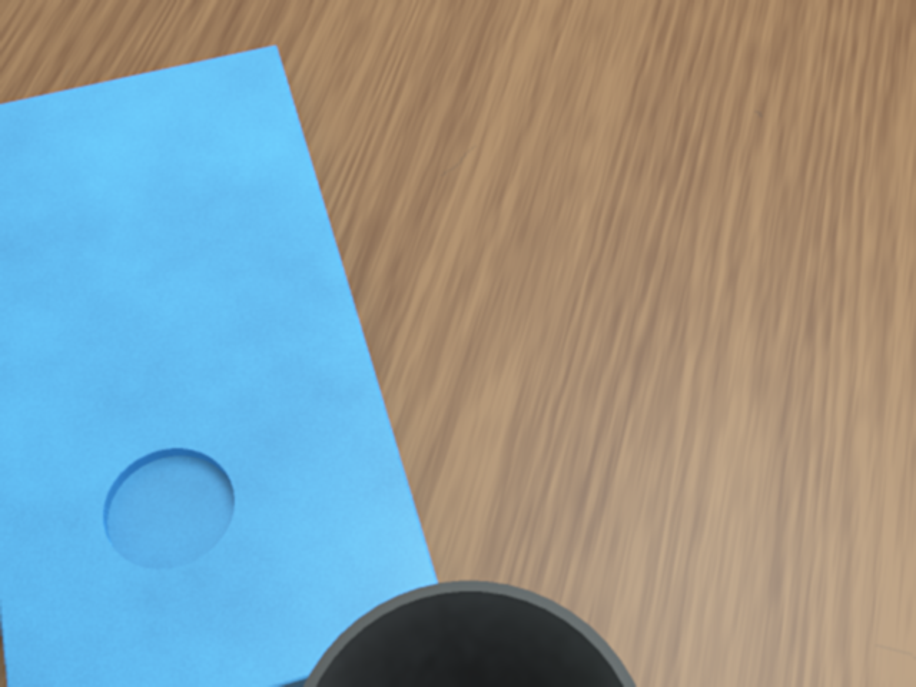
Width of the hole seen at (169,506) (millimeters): 34
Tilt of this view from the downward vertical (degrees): 31
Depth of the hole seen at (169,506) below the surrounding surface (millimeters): 5
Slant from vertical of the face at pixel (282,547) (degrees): 90
